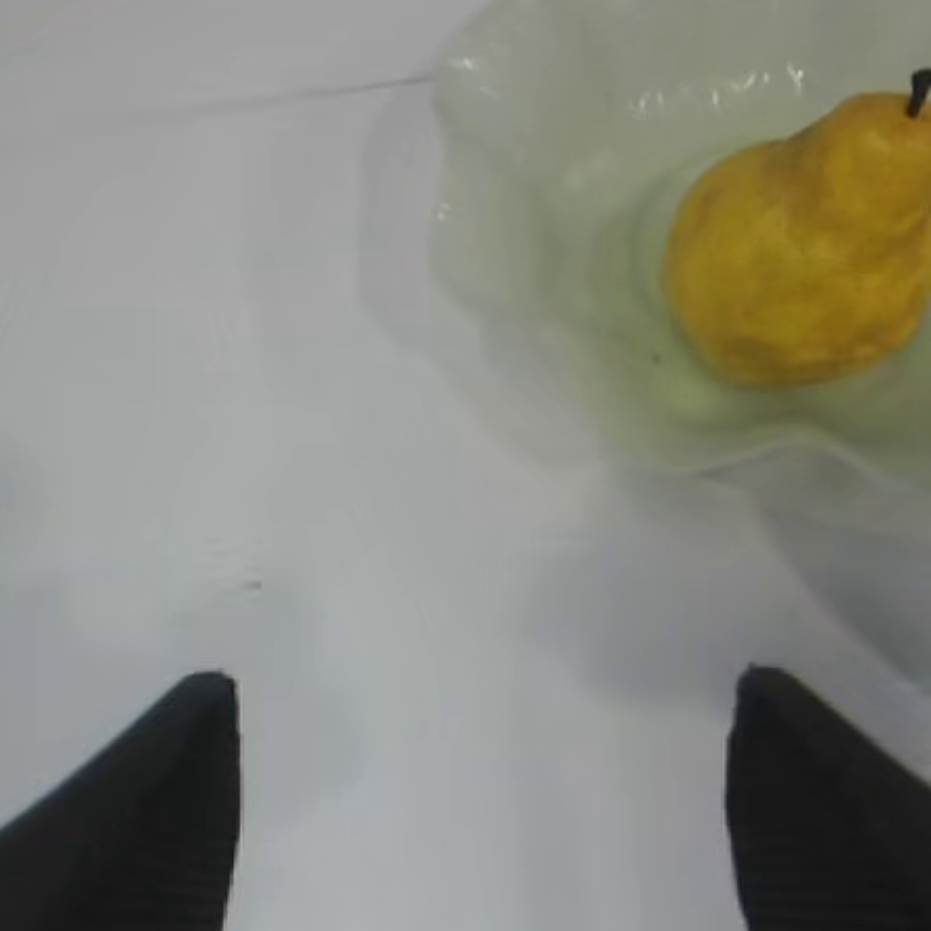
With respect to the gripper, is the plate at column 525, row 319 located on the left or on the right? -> That's right.
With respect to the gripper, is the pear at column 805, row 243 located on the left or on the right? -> That's right.
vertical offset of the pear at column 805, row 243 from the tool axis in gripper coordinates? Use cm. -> It's 3.1 centimetres up.
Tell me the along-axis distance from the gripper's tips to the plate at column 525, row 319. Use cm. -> Roughly 18.3 centimetres ahead of the tips.
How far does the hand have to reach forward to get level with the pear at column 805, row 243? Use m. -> Approximately 0.172 metres.
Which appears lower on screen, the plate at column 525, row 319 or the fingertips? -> In the picture, the fingertips appear lower than the plate at column 525, row 319.
